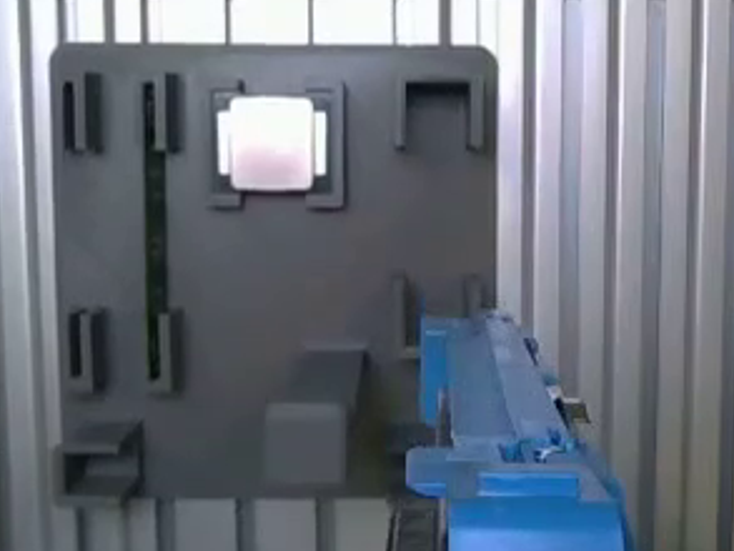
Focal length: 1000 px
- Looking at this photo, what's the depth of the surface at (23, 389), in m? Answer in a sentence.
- The surface at (23, 389) is at a depth of 0.488 m.
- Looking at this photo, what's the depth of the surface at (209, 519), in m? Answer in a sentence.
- The surface at (209, 519) is at a depth of 0.493 m.
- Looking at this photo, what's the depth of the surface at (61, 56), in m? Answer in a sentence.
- The surface at (61, 56) is at a depth of 0.464 m.
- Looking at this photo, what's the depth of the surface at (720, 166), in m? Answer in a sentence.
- The surface at (720, 166) is at a depth of 0.466 m.
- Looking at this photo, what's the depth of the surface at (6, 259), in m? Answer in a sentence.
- The surface at (6, 259) is at a depth of 0.481 m.
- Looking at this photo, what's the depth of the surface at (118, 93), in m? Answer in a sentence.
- The surface at (118, 93) is at a depth of 0.461 m.
